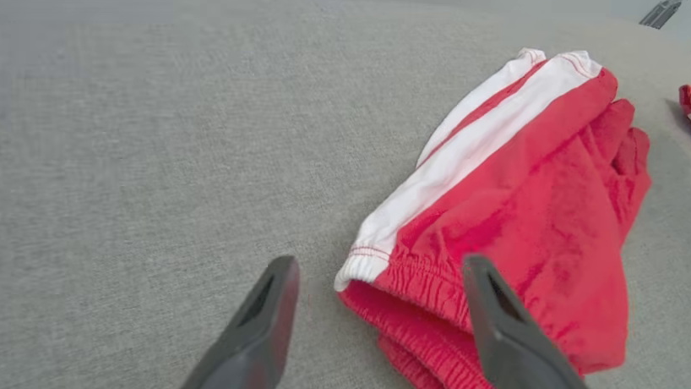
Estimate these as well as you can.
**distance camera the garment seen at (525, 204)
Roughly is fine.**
The camera is 23 centimeters from the garment seen at (525, 204).

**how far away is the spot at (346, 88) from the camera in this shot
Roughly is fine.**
I'd say 29 centimeters.

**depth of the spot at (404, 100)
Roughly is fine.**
The spot at (404, 100) sits about 30 centimeters away.

